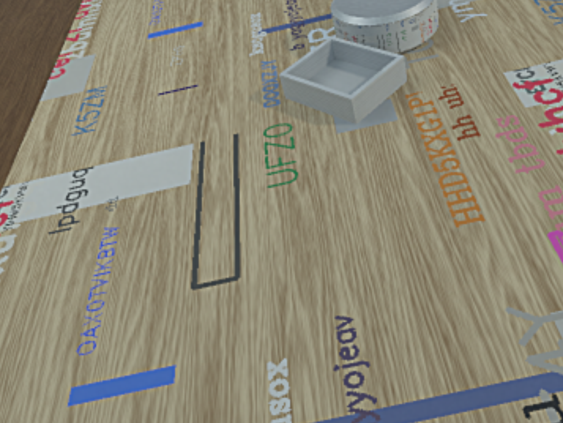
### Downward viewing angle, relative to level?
42°

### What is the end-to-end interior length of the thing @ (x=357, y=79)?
64 millimeters

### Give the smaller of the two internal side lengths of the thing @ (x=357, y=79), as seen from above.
52 millimeters

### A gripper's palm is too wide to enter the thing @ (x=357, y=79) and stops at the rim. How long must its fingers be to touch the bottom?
17 millimeters

